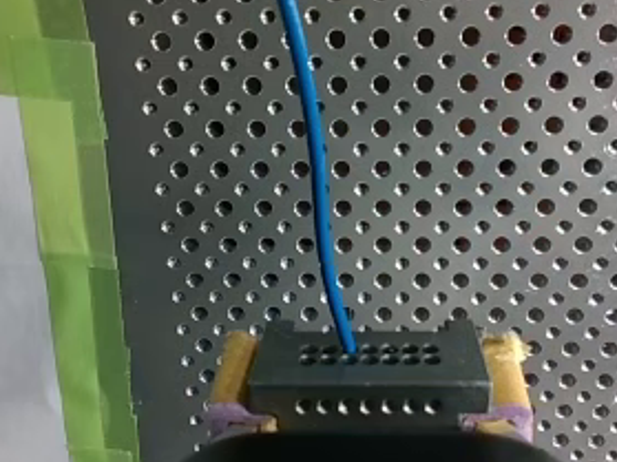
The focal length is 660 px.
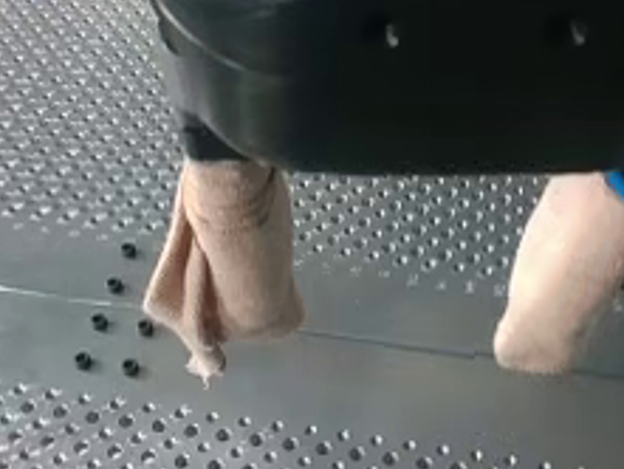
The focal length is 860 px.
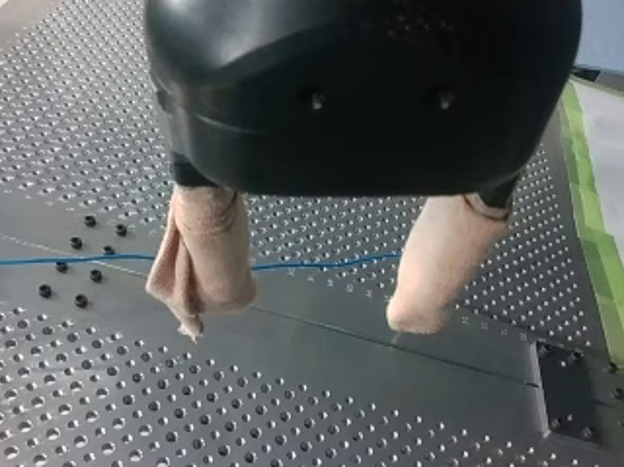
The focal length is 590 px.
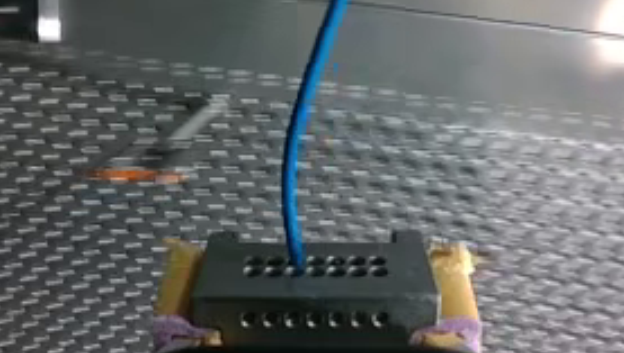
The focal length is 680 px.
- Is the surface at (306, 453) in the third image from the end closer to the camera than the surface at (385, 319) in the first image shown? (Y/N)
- N.
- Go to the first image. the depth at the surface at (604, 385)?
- 35.3 cm.
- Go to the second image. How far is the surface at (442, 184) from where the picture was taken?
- 64.2 cm.
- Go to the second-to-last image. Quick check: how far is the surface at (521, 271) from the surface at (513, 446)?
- 22.2 cm.
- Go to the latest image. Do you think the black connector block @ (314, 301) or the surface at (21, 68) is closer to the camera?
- The black connector block @ (314, 301).
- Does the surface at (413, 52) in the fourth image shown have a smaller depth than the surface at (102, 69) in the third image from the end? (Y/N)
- Y.
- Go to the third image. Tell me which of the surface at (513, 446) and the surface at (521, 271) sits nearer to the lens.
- The surface at (513, 446).
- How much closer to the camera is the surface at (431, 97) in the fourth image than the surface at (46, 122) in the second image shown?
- 24.1 cm.
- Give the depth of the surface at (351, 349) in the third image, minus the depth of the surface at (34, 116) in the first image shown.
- 19.2 cm.
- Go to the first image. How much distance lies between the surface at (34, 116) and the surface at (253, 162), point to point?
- 10.7 cm.
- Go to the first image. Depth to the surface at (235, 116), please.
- 32.4 cm.
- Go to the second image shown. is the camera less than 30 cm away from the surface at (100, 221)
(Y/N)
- N.
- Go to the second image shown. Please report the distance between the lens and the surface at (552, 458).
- 49.8 cm.
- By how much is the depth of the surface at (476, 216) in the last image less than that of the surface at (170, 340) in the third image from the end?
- 8.3 cm.
